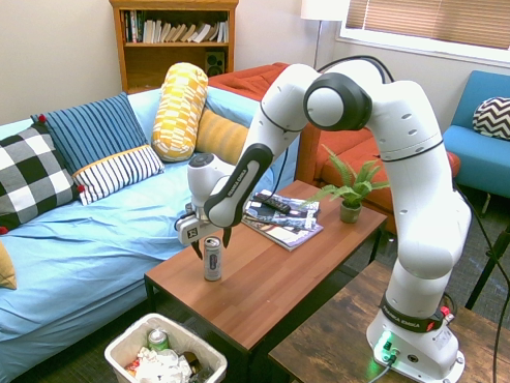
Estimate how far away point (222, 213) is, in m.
0.99
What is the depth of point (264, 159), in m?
0.89
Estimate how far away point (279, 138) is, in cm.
88.1
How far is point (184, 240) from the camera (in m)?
1.18
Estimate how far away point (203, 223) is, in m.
1.18
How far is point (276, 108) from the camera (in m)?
0.84
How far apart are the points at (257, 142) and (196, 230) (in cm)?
37.9
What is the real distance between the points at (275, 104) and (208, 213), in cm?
31.1
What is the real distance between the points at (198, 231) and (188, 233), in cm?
2.9
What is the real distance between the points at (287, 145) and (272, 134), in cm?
4.8
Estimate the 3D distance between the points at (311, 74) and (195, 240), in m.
0.58
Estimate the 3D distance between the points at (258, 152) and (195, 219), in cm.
34.1
